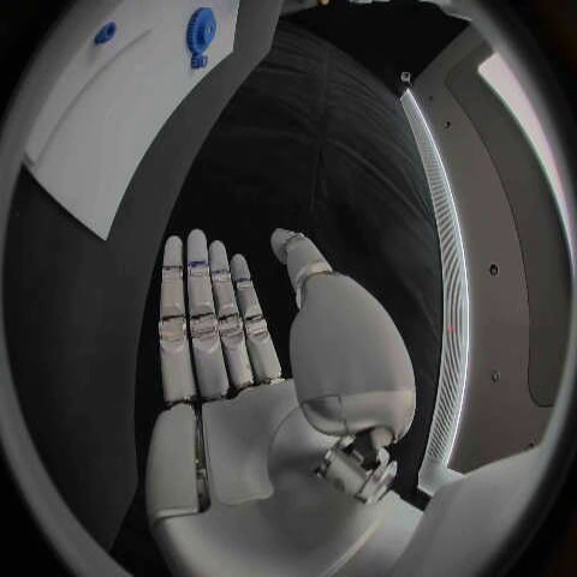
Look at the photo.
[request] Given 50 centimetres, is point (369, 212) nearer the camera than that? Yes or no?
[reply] No
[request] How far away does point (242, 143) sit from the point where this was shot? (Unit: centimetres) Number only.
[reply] 56.0
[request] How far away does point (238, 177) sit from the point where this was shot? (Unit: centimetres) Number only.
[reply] 54.0
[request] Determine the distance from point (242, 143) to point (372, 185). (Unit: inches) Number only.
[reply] 31.5
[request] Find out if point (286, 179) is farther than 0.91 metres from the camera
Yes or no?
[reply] No
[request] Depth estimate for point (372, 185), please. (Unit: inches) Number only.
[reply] 34.1
